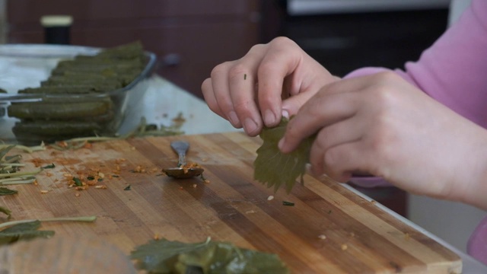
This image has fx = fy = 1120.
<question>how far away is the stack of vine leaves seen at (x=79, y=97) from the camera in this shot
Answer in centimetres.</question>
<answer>122.5 centimetres.</answer>
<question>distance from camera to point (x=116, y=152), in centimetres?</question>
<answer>120.8 centimetres.</answer>
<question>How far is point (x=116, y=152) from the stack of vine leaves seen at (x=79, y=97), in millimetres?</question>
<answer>76 millimetres.</answer>
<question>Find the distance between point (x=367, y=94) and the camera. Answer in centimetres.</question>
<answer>91.7 centimetres.</answer>
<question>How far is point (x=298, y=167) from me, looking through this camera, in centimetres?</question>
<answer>101.1 centimetres.</answer>
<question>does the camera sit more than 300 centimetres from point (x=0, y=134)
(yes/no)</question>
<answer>No.</answer>
